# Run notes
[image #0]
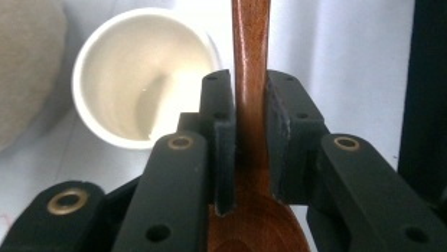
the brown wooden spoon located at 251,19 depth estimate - 3.9 inches.
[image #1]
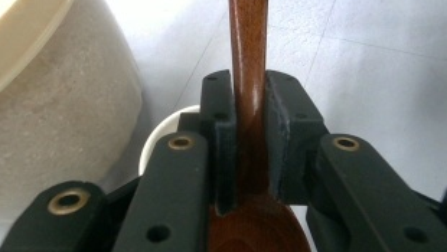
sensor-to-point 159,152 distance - 3.0 inches.
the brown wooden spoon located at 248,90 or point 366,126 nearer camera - The brown wooden spoon located at 248,90.
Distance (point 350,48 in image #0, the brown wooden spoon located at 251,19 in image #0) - 5.0 inches.
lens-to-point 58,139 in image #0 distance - 7.9 inches.
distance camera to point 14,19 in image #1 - 4.2 inches.
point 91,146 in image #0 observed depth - 7.8 inches.
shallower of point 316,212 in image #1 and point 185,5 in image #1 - Point 316,212 in image #1.
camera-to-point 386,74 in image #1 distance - 9.3 inches.
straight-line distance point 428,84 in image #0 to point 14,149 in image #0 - 12.8 inches.
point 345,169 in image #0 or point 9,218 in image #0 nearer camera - Point 345,169 in image #0.
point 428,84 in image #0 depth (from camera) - 10.6 inches.
